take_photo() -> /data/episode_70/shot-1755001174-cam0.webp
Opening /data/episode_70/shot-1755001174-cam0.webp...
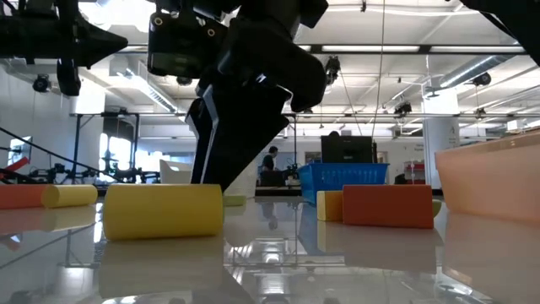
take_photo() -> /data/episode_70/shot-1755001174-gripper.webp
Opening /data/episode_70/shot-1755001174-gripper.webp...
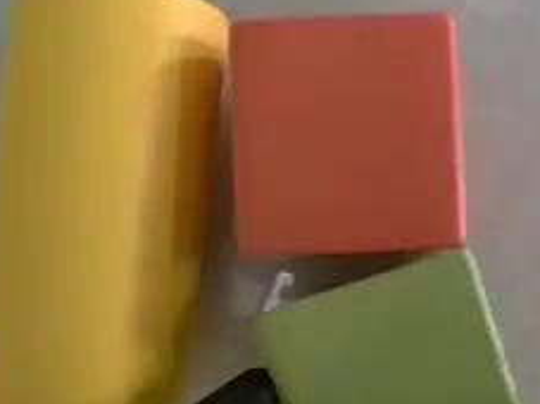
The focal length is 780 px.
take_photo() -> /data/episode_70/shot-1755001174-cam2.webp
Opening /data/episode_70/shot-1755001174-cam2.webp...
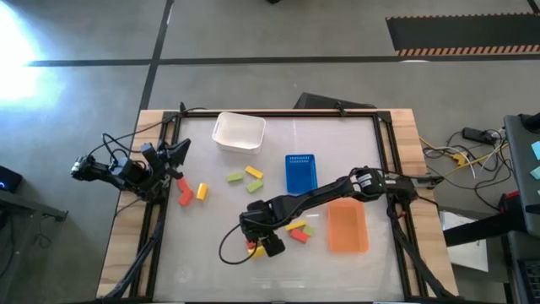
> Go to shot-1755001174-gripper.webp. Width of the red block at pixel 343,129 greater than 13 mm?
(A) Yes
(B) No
A
